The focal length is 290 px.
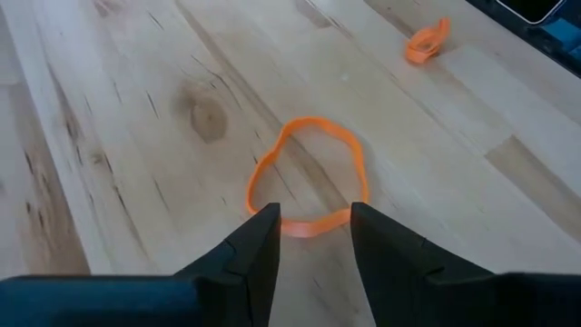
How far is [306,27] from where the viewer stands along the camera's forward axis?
19.5cm

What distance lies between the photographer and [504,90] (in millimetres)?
191

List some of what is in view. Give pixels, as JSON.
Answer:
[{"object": "thin orange rubber band", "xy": [309, 177]}]

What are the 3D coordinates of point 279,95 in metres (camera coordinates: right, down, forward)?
(-0.007, -0.038, 0.159)

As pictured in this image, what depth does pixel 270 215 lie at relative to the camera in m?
0.092

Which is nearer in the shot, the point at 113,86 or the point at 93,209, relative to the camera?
the point at 93,209

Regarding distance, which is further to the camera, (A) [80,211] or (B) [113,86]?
(B) [113,86]

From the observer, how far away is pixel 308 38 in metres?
0.189

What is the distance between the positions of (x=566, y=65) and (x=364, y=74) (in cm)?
16.7

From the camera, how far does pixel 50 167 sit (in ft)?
0.391

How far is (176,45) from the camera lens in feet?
0.551

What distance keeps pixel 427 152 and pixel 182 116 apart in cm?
12.5

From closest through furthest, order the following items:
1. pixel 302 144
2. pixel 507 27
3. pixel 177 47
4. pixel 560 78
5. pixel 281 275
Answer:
1. pixel 281 275
2. pixel 302 144
3. pixel 177 47
4. pixel 560 78
5. pixel 507 27

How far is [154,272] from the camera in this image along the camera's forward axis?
0.104 meters

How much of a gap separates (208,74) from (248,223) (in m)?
0.105

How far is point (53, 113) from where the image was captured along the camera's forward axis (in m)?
0.132

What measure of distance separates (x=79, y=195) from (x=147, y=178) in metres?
0.025

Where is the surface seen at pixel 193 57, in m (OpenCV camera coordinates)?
(-0.056, -0.061, 0.165)
